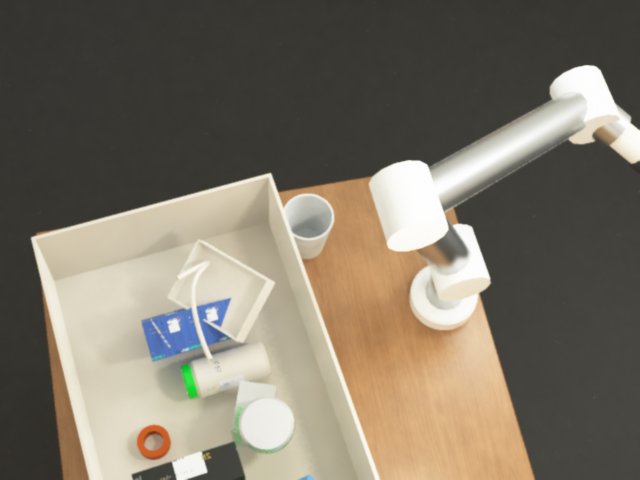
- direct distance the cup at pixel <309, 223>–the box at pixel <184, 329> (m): 0.32
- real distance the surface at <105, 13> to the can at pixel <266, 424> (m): 1.73
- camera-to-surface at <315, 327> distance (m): 1.74
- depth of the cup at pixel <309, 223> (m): 1.92
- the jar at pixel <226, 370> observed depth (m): 1.75
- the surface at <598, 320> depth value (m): 2.67
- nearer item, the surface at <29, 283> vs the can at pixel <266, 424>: can at pixel <266, 424>
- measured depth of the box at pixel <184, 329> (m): 1.73
